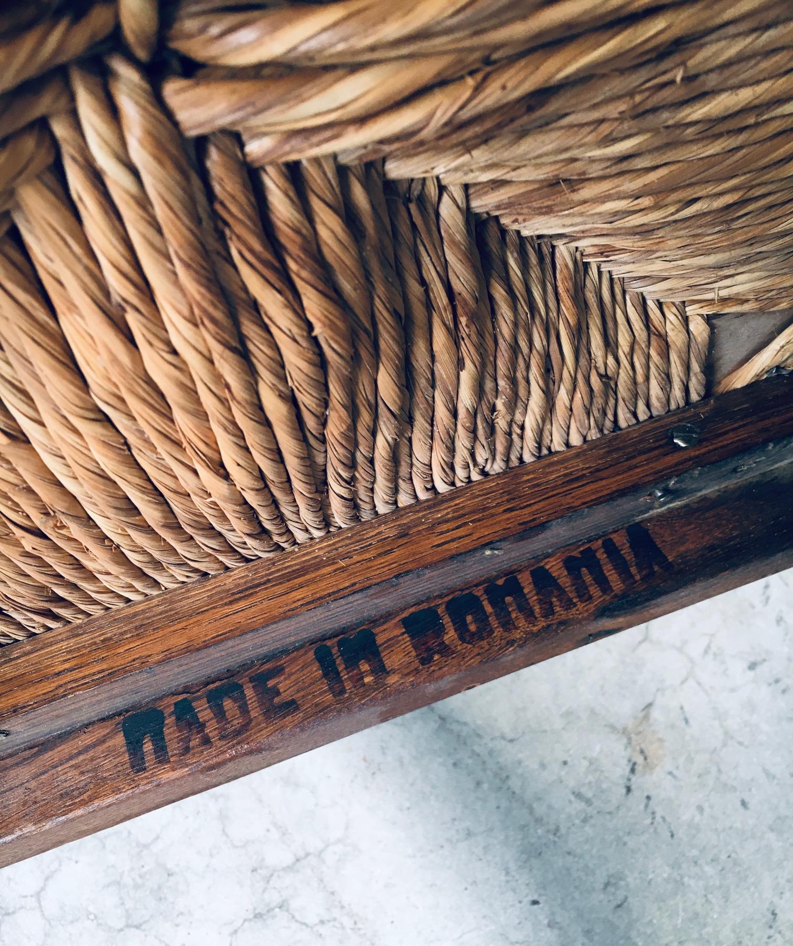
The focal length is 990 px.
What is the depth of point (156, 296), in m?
0.264
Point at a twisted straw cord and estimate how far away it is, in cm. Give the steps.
Position in the image: (164, 323)
Edges: (82, 70), (240, 558)
Size in pixels = sqrt((240 - 82)^2 + (558 - 70)^2) = 513 px
Actual size: about 14.0 cm
Depth = focal length * actual size / size in pixels = 990 * 14.0 / 513 = 27.0 cm
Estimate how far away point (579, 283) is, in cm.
35.5
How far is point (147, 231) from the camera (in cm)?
25.3
